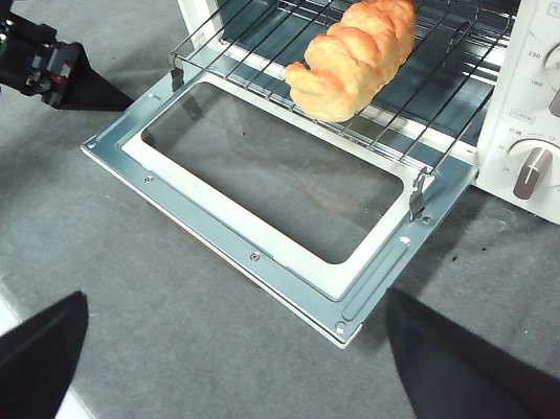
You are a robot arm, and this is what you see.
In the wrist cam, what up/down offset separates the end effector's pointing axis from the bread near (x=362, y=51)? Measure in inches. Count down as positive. -1.8
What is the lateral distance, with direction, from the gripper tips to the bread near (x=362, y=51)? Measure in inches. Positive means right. 3.5
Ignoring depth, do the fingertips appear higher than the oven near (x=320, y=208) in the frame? no
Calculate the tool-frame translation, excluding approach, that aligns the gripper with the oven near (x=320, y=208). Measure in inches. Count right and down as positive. [2.9, 3.4]
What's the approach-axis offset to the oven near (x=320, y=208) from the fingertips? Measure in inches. 10.4
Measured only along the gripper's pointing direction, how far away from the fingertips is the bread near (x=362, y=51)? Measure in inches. 9.2
